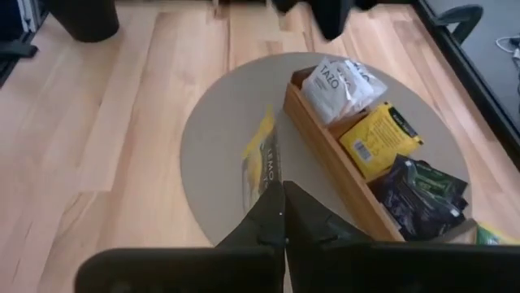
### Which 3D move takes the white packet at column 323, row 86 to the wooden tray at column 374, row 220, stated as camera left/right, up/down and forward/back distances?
right: 1.6 inches, down: 5.9 inches, back: 2.1 inches

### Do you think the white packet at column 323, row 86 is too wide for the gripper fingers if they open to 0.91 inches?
yep

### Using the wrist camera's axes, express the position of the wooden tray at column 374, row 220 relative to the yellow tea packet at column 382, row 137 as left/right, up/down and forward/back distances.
left: 1.0 inches, down: 3.4 inches, back: 1.5 inches

